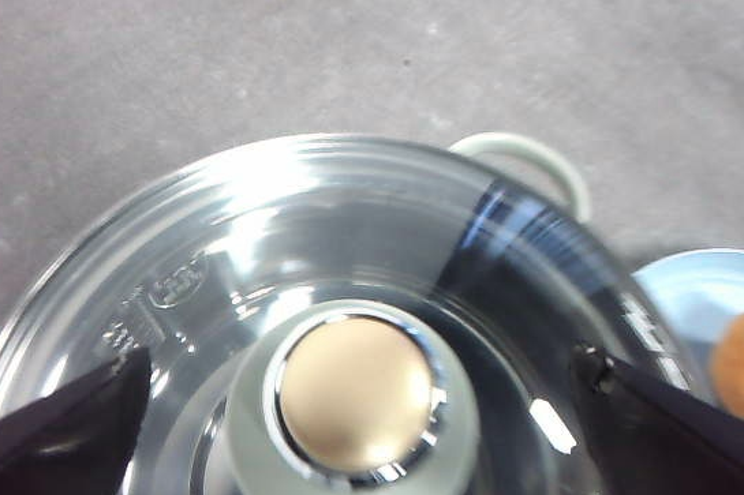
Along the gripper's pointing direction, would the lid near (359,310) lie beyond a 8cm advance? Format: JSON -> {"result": false}
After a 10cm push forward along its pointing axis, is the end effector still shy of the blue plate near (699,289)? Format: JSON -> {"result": true}
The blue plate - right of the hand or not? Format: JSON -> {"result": true}
